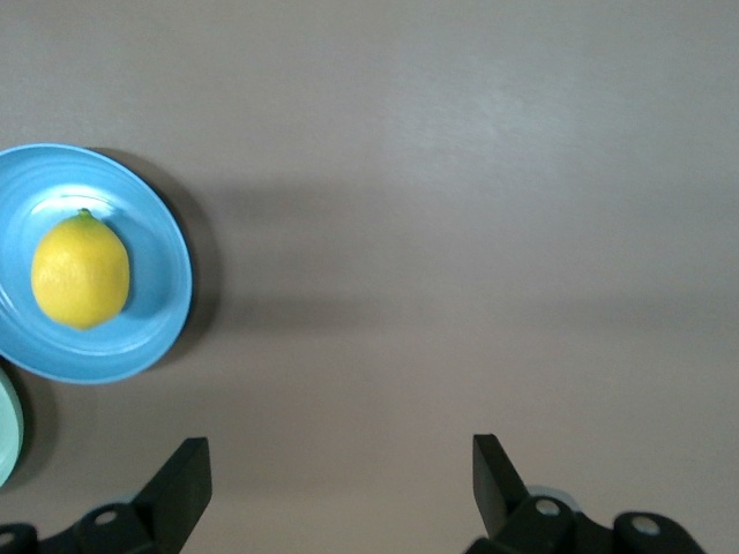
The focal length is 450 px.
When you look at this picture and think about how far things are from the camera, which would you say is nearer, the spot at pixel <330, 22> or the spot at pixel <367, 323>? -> the spot at pixel <330, 22>
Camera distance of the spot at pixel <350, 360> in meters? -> 0.401 m
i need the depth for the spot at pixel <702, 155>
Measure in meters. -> 0.354 m
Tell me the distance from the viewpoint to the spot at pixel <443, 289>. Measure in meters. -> 0.383 m
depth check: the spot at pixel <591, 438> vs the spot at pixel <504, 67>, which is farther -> the spot at pixel <591, 438>
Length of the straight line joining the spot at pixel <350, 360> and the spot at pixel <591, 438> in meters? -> 0.240 m
